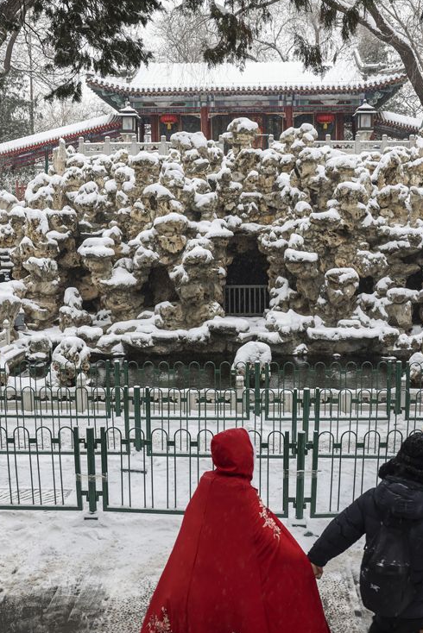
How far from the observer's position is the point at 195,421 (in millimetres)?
8974

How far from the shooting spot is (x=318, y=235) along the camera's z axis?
1528cm

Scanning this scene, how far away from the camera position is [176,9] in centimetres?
722

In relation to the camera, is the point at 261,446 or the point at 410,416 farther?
the point at 410,416

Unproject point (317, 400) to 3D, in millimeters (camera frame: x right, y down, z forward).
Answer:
(1269, 1004, 7553)

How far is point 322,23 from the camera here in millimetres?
6435

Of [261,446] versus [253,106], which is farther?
[253,106]

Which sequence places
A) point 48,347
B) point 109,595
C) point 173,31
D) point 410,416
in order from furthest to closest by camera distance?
point 173,31, point 48,347, point 410,416, point 109,595

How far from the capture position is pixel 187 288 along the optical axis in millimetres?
15719

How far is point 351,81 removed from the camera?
20.2 m

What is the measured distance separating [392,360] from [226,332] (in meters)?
4.44

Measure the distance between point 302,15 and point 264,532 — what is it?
16114mm

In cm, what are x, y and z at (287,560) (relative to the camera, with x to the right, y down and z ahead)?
(38, 122, 320)

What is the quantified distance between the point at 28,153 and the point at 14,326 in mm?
10825

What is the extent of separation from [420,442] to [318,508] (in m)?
3.48

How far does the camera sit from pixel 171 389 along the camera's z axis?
33.2ft

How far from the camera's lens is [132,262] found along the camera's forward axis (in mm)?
16073

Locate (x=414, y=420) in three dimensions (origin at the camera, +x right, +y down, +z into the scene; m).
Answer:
(2.77, 1.41, 8.57)

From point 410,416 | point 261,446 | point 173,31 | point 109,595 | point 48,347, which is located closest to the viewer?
point 109,595

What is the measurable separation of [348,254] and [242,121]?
4439mm

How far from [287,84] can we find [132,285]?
9211 mm

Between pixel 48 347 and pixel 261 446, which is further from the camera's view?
pixel 48 347

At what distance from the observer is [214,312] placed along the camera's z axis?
1593cm
